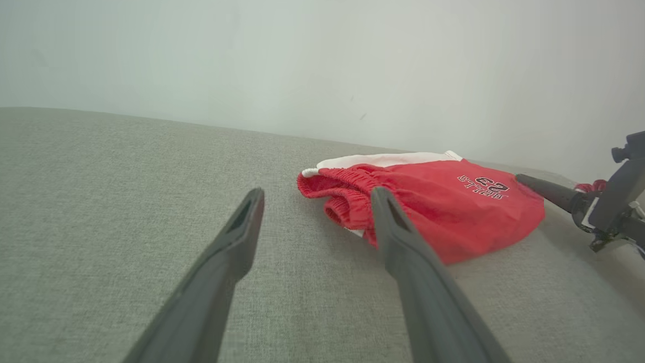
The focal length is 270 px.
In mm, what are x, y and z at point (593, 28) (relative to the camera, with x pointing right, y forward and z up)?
(578, 549, 327)

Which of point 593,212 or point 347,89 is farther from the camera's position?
point 347,89

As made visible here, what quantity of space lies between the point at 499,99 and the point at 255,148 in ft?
1.899

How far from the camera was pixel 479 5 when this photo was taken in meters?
0.496

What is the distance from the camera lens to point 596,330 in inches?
8.52

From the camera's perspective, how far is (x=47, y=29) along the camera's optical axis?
0.406 metres

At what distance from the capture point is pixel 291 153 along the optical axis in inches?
13.40

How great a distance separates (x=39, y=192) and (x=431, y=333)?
0.983 ft

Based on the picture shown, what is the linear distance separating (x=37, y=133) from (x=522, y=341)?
0.509 meters

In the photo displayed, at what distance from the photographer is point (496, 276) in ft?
0.778

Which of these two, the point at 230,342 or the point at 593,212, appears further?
the point at 593,212

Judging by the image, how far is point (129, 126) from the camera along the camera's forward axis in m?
0.322

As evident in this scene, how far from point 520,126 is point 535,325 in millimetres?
610

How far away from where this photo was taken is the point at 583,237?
33.2 cm

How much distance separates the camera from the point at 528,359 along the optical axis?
183 mm

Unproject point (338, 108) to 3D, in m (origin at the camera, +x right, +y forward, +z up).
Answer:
(0.035, 0.563, 0.154)

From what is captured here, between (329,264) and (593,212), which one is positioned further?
(593,212)
